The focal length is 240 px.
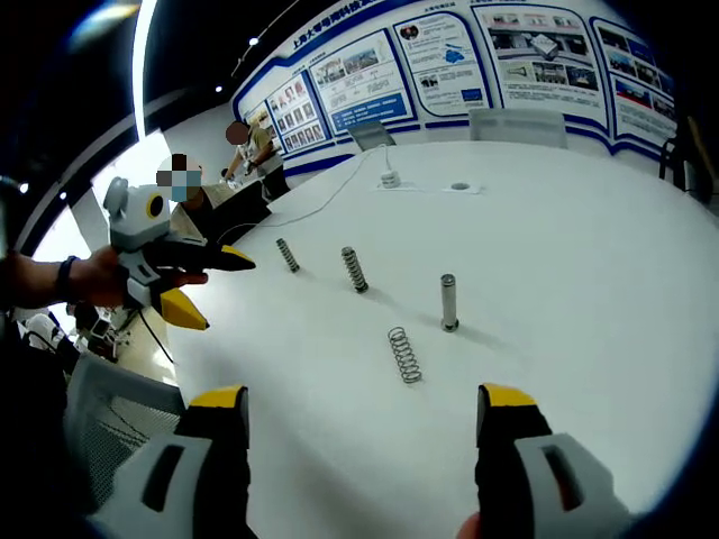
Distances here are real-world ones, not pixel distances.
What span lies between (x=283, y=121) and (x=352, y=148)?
1356 mm

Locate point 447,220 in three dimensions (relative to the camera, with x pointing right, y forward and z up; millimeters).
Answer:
(132, 351, 91)

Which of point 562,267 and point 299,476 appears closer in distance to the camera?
point 299,476

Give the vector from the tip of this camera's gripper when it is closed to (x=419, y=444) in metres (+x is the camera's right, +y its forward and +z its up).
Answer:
(0.035, 0.008, -0.055)

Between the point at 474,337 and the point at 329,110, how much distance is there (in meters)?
3.041

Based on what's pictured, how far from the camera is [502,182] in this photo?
1.356 feet

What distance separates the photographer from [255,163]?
6.606 feet

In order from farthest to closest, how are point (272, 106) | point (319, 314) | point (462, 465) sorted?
point (272, 106) > point (319, 314) > point (462, 465)

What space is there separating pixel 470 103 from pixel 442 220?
1.938 metres

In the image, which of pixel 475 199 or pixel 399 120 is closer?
pixel 475 199

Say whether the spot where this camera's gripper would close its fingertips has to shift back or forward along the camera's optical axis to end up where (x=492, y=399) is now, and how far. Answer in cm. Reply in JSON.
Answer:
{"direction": "back", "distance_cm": 4.5}

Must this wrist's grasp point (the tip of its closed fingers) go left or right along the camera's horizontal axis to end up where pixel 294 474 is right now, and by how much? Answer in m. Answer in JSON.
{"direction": "left", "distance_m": 0.058}

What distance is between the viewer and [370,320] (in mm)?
242

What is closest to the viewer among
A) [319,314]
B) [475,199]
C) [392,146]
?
[319,314]

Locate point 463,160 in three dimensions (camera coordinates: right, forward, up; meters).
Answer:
(0.295, 0.595, 0.351)

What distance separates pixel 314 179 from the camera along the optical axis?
0.916 meters

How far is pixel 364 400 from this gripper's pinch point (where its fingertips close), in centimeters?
6.2

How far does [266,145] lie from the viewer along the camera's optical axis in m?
1.993

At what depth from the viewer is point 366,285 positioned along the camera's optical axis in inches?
11.04

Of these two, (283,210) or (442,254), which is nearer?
(442,254)

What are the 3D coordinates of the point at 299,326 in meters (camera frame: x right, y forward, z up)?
(-0.076, 0.266, -0.057)

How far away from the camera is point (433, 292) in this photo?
24.5cm

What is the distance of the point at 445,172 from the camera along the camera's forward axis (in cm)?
53.8

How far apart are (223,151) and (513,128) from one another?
15.686 feet

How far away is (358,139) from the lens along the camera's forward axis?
5.713 ft

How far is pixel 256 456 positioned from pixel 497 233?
0.384m

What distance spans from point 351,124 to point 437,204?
2561mm
